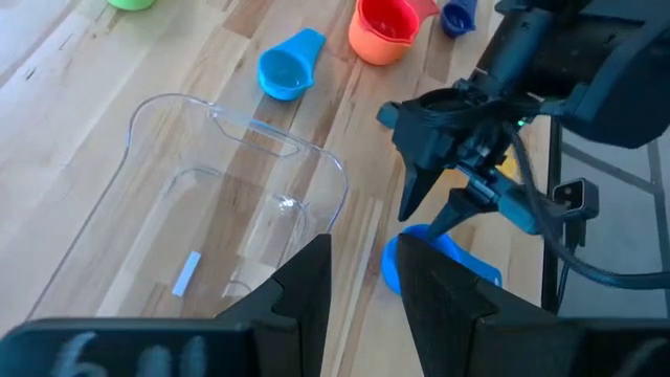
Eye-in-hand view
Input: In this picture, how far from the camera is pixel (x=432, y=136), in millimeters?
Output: About 238 millimeters from the camera.
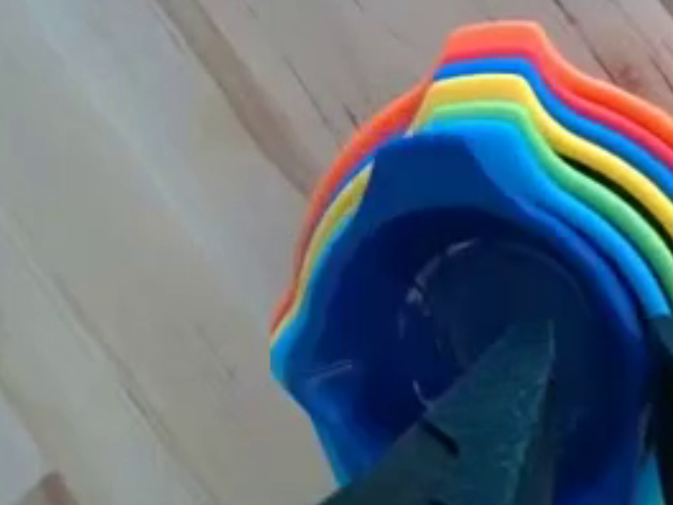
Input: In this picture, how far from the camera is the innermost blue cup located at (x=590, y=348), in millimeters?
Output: About 115 millimeters from the camera.
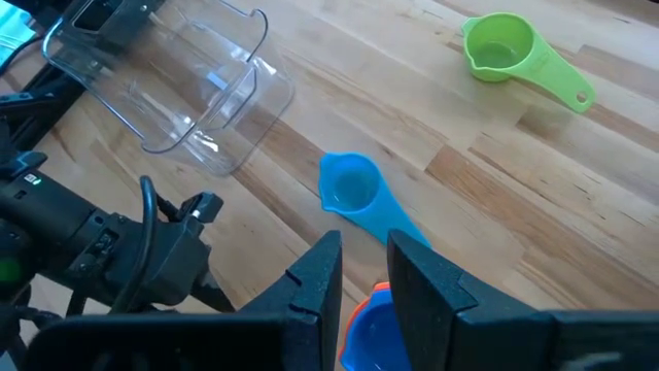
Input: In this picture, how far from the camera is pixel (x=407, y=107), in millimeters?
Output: About 367 millimeters from the camera.
